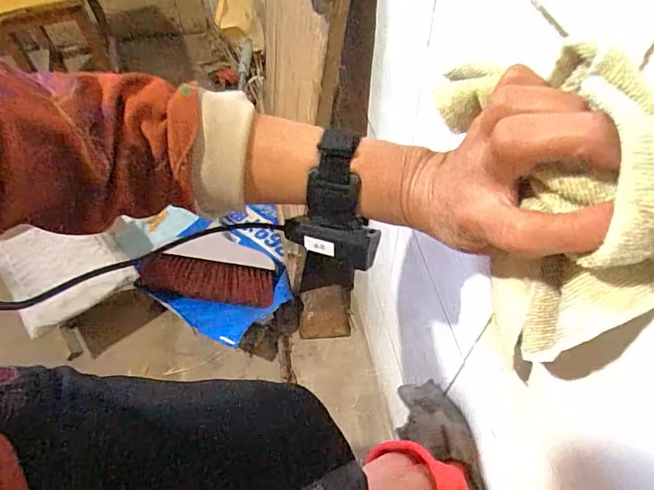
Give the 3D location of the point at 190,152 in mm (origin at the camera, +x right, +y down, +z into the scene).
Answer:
(-89, -60, 297)

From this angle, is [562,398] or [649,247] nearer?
[649,247]

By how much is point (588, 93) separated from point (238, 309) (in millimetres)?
975

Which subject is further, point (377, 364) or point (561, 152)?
point (377, 364)

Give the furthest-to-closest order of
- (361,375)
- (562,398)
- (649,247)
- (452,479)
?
(361,375), (452,479), (562,398), (649,247)

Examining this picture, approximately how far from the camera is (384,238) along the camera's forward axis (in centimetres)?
72.1

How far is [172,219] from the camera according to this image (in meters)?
1.255

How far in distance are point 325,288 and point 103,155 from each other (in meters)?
0.848

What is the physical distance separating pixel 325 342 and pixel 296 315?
9.2cm

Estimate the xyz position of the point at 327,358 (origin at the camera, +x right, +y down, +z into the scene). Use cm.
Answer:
(0.1, 26.1, 104.2)

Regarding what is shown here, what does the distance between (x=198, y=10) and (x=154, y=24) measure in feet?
0.882

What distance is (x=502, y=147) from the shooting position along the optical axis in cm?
18.5

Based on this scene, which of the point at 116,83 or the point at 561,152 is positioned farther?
the point at 116,83

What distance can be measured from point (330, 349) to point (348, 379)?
7.9 centimetres

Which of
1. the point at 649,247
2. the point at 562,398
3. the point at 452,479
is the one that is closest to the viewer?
the point at 649,247

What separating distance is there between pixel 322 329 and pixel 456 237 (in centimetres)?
84.7

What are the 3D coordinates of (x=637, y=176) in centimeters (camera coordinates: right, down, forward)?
(10.8, -2.4, 15.8)

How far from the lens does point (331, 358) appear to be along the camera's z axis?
1041 mm

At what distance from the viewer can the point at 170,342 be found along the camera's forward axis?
1.077m

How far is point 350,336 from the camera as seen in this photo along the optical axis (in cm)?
106.0

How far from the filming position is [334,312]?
3.547 ft

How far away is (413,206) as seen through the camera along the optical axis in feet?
0.946

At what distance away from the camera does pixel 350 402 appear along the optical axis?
3.340ft
